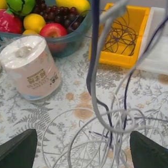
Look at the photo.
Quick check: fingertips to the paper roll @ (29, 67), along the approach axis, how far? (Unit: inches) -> 9.6
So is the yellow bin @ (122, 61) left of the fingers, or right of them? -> right
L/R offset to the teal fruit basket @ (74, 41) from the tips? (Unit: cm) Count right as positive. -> -2.8
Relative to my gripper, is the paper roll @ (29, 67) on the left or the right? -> left
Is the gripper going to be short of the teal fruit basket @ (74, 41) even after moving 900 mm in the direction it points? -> No.
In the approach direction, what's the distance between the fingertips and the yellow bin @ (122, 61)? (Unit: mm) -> 326
